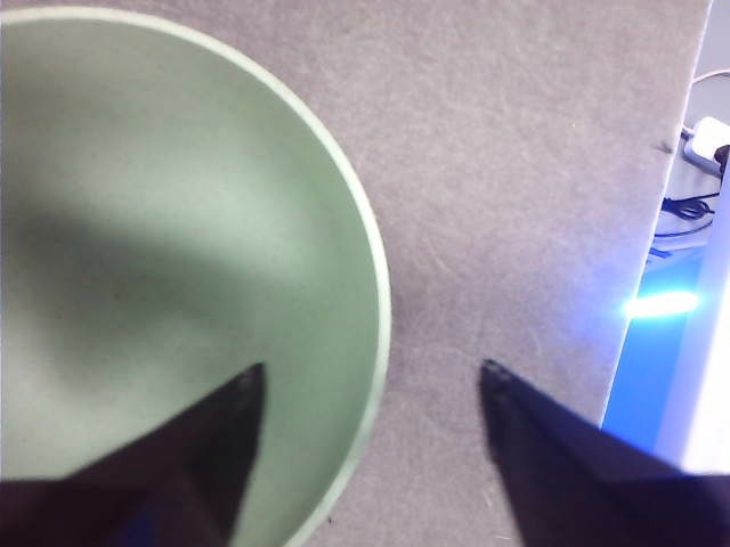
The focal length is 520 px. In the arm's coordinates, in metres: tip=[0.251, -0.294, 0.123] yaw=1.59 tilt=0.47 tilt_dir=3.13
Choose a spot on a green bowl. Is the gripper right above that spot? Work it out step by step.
Green bowl: at (191, 238)
Where the gripper would land: (373, 366)
Gap right in the image: about -0.074 m
Gap up in the image: about 0.054 m
Image right, in the arm's axes = (cos(yaw), sin(yaw)) = (cos(1.59), sin(1.59)) = (-0.019, 1.000)
Image up, in the arm's axes = (-sin(yaw), cos(yaw)) = (-1.000, -0.019)
Move = gap right * image right + gap up * image up = -0.074 * (-0.019, 1.000) + 0.054 * (-1.000, -0.019) = (-0.053, -0.075) m
New position = tip + move = (0.251, -0.294) + (-0.053, -0.075) = (0.198, -0.369) m
Distance to move = sqrt((-0.053)^2 + (-0.075)^2) = 0.092 m
Lined up (within 0.02 m)? 0.092 >= 0.02, so no
